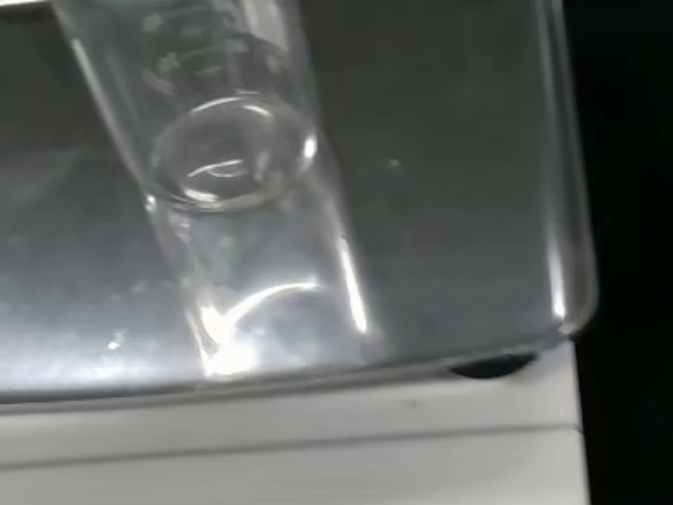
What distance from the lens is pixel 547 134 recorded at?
0.254 meters

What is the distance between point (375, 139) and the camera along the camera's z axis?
26.5 cm

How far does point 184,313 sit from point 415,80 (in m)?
0.088

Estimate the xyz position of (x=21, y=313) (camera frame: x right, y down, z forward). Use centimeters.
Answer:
(-7.1, 1.4, 24.8)

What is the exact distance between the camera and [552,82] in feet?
0.872

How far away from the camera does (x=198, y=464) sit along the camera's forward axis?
0.222 metres

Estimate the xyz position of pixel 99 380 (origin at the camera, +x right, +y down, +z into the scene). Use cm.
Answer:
(-5.0, 2.7, 22.9)

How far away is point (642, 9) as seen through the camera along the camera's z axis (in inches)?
14.34

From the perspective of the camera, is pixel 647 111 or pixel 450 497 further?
pixel 647 111

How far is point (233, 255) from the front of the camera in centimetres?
24.8

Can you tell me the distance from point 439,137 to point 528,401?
76mm

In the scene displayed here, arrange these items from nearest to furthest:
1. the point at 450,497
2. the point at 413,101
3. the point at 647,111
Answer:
1. the point at 450,497
2. the point at 413,101
3. the point at 647,111

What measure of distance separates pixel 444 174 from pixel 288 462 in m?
0.080

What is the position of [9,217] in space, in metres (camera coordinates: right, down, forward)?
(-0.080, -0.008, 0.271)

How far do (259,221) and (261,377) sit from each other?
46 mm

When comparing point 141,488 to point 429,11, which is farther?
point 429,11

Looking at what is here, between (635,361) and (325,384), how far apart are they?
0.098 metres

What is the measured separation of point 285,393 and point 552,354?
58 mm

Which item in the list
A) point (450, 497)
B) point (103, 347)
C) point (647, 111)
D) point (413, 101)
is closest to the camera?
point (450, 497)

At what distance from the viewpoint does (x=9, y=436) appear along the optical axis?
23.7cm

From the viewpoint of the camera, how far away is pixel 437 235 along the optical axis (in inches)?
9.46

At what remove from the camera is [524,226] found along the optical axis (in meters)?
0.237

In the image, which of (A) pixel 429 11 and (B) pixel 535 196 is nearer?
(B) pixel 535 196
